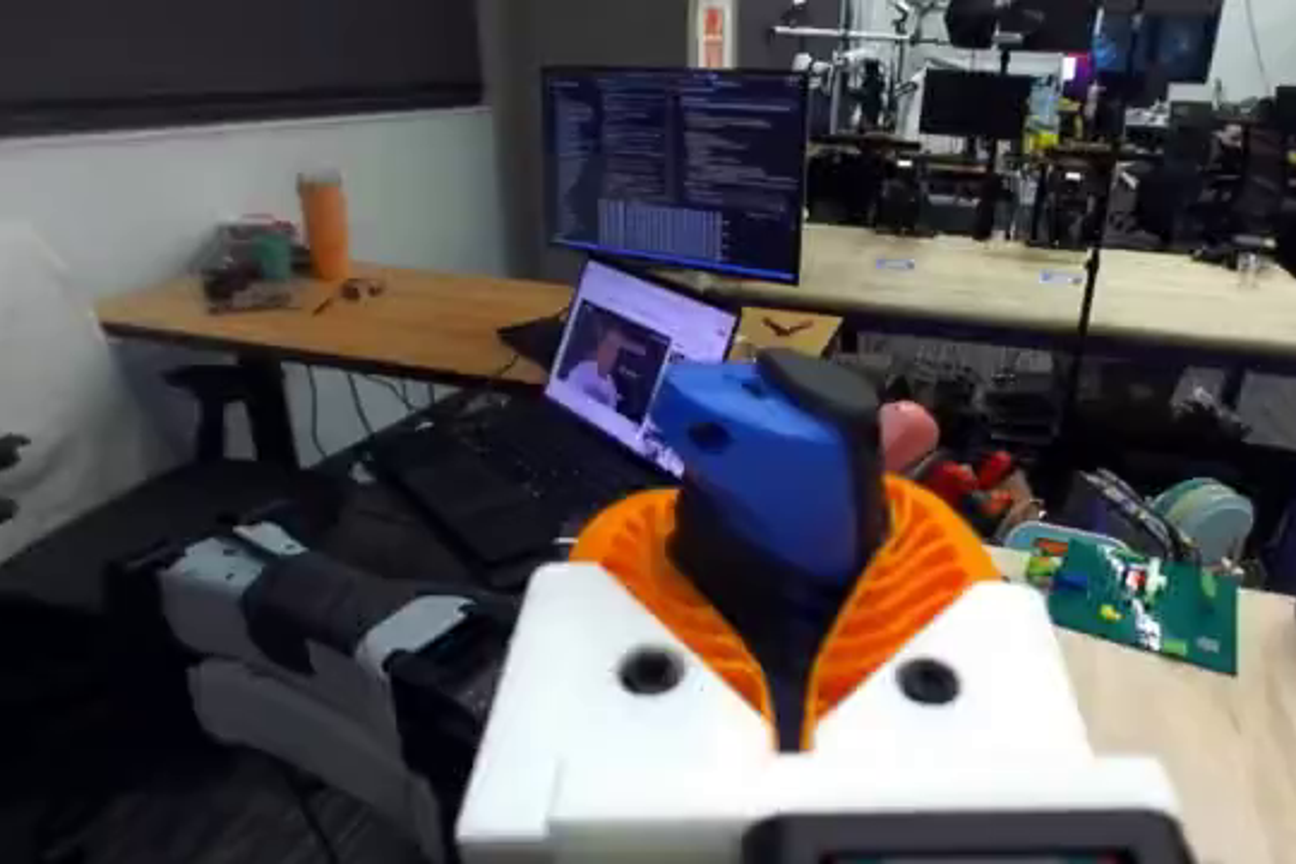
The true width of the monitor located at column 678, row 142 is 0.35 meters.
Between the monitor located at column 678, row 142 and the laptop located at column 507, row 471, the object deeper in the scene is the monitor.
